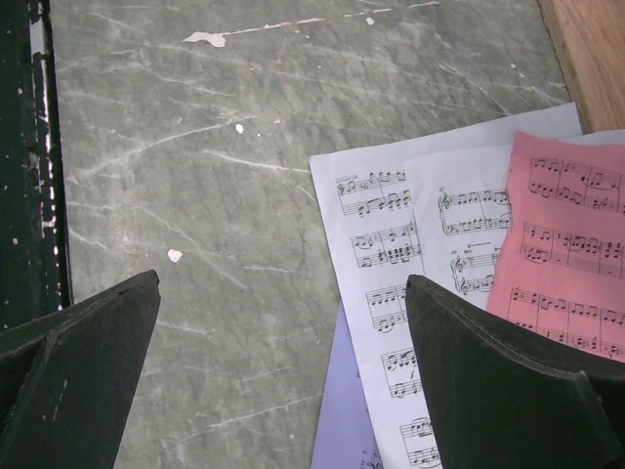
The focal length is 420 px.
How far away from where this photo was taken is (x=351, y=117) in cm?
32.8

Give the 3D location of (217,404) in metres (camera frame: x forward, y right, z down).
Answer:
(0.276, -0.063, 0.111)

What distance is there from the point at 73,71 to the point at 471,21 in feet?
1.064

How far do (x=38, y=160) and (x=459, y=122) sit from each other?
0.320 meters

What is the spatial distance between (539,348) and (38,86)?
37.1cm

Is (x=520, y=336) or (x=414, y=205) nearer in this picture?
(x=520, y=336)

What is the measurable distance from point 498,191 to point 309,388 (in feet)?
0.636

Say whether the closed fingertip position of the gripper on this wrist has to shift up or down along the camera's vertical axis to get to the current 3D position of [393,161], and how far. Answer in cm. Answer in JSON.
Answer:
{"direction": "up", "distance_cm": 7.2}

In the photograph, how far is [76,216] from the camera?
0.297 meters

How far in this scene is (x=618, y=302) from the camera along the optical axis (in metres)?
0.289

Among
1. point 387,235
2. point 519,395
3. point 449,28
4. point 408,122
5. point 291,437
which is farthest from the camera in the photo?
point 449,28

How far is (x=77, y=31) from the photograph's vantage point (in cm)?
32.9

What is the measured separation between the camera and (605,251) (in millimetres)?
299

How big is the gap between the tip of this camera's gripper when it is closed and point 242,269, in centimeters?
15.2

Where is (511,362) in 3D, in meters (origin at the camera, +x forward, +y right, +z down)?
(0.078, 0.036, 0.023)

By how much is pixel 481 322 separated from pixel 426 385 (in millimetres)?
38

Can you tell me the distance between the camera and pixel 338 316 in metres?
0.294

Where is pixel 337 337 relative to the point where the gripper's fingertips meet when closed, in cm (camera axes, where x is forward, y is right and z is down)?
(14.0, 2.8, 5.2)

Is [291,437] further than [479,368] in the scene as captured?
Yes

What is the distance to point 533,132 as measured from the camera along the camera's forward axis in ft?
1.064

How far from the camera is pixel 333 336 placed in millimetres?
291

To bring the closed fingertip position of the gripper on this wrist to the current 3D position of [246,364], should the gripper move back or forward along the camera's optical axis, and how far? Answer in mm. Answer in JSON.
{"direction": "forward", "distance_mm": 134}

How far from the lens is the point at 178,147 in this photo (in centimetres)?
31.3

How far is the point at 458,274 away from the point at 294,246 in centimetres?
11.6

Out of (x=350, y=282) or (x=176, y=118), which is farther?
(x=176, y=118)

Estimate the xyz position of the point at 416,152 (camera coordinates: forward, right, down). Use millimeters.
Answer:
(323, 78, -62)

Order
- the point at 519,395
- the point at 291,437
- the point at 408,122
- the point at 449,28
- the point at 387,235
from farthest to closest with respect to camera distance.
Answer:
the point at 449,28
the point at 408,122
the point at 387,235
the point at 291,437
the point at 519,395
